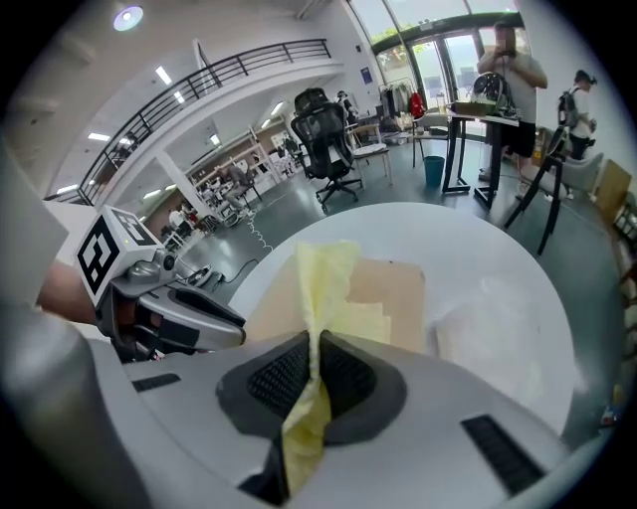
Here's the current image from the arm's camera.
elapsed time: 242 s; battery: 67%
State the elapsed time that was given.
The elapsed time is 242 s.
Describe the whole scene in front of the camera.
A gripper holds a piece of thin yellow material over a round white table in a large, bright indoor space. Behind it are chairs, a desk and people standing near tall glass doors, with a railed upper level on the left. Another device with a black-and-white marker cube is visible at the left.
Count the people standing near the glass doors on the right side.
There are two people standing there.
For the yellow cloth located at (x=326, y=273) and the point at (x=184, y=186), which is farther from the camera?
point at (x=184, y=186)
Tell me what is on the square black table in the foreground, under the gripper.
The foreground table is round and white.
